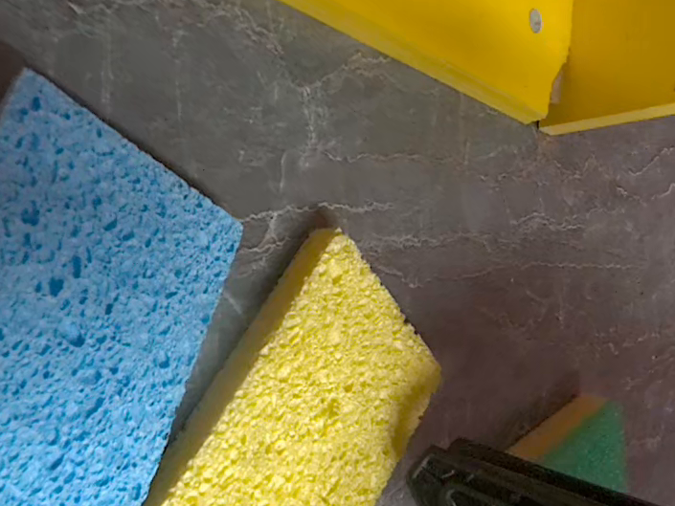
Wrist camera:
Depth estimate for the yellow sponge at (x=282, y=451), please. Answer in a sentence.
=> Its depth is about 20.5 cm.
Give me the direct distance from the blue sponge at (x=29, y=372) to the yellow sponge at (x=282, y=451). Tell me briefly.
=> Around 8.8 cm, point to point.
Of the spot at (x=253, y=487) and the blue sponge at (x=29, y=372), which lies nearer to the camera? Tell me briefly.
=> Should be the blue sponge at (x=29, y=372).
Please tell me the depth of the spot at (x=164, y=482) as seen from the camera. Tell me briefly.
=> Looks like 17.7 cm.
